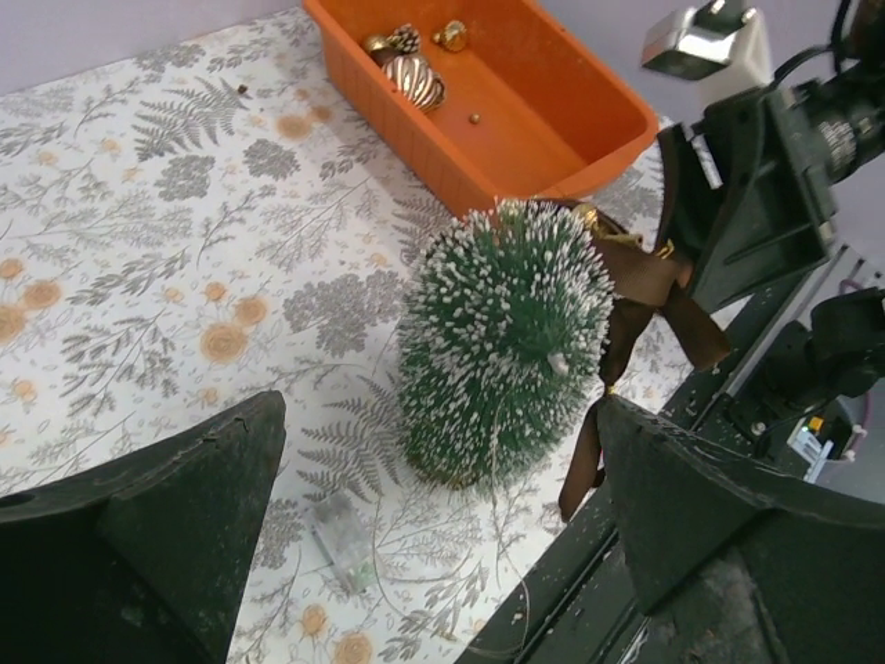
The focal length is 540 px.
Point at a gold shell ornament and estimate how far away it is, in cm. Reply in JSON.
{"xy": [410, 72], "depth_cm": 60.8}
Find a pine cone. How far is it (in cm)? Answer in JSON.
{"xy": [404, 40], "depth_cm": 68.7}
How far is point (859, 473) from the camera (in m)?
0.60
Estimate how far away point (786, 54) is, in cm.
70.6
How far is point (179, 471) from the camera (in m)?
0.09
